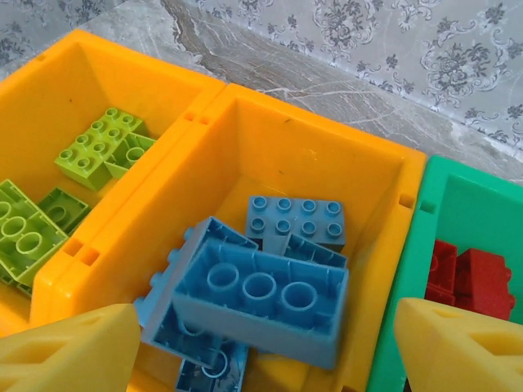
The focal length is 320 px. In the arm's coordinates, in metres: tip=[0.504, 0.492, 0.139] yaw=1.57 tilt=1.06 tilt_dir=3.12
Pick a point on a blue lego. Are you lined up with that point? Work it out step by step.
Blue lego: at (276, 304)
Where the gripper would land, going straight down: (263, 344)
Gap right in the picture: about 0.006 m
Gap up in the picture: about 0.016 m
Picture right, in the arm's axes = (cos(yaw), sin(yaw)) = (cos(1.57), sin(1.57)) = (0.001, 1.000)
Picture up, in the arm's axes = (-sin(yaw), cos(yaw)) = (-1.000, 0.001)
Move = gap right * picture right + gap up * picture up = 0.006 * (0.001, 1.000) + 0.016 * (-1.000, 0.001) = (-0.016, 0.006) m
Target = tip + move = (0.504, 0.492) + (-0.016, 0.006) = (0.488, 0.498) m
Length of the move = sqrt((-0.016)^2 + 0.006^2) = 0.017 m
Lined up (within 0.02 m)? 0.017 < 0.02, so yes
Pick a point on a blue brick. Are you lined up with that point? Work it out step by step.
Blue brick: at (224, 377)
Where the gripper would land, going straight down: (263, 344)
Gap right in the picture: about -0.019 m
Gap up in the picture: about -0.007 m
Picture right, in the arm's axes = (cos(yaw), sin(yaw)) = (cos(1.57), sin(1.57)) = (0.001, 1.000)
Picture up, in the arm's axes = (-sin(yaw), cos(yaw)) = (-1.000, 0.001)
Move = gap right * picture right + gap up * picture up = -0.019 * (0.001, 1.000) + (-0.007) * (-1.000, 0.001) = (0.007, -0.019) m
Target = tip + move = (0.504, 0.492) + (0.007, -0.019) = (0.511, 0.473) m
Length of the move = sqrt(0.007^2 + (-0.019)^2) = 0.02025 m
Lined up (within 0.02 m)? 0.02025 >= 0.02, so no
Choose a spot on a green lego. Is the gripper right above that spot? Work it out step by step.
Green lego: at (80, 161)
Where the gripper would land, going straight down: (263, 344)
Gap right in the picture: about -0.127 m
Gap up in the picture: about 0.128 m
Picture right, in the arm's axes = (cos(yaw), sin(yaw)) = (cos(1.57), sin(1.57)) = (0.001, 1.000)
Picture up, in the arm's axes = (-sin(yaw), cos(yaw)) = (-1.000, 0.001)
Move = gap right * picture right + gap up * picture up = -0.127 * (0.001, 1.000) + 0.128 * (-1.000, 0.001) = (-0.128, -0.127) m
Target = tip + move = (0.504, 0.492) + (-0.128, -0.127) = (0.376, 0.365) m
Length of the move = sqrt((-0.128)^2 + (-0.127)^2) = 0.180 m
Lined up (within 0.02 m)? 0.180 >= 0.02, so no
